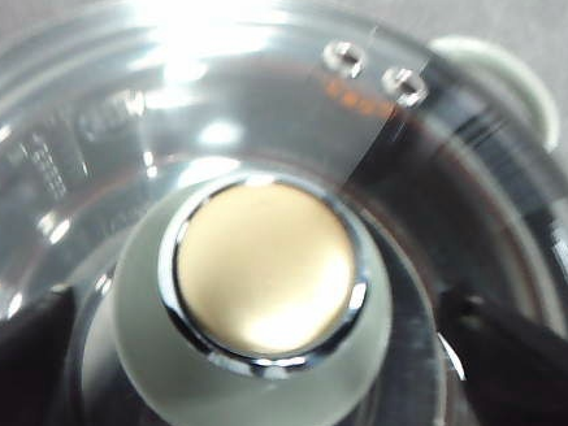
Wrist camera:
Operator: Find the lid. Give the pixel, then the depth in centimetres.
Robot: (96, 120), 20.9 cm
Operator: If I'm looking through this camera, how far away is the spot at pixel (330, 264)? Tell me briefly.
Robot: 13.0 cm.
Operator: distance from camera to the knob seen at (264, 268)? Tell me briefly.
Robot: 12.8 cm, roughly.
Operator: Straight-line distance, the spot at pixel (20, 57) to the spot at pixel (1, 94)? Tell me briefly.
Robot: It comes to 1.5 cm.
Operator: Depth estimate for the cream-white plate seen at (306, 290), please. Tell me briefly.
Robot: I can't find the cream-white plate in this picture.
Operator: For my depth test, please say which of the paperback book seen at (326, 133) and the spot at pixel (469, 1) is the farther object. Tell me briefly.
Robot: I don't see the paperback book anywhere in the frame.
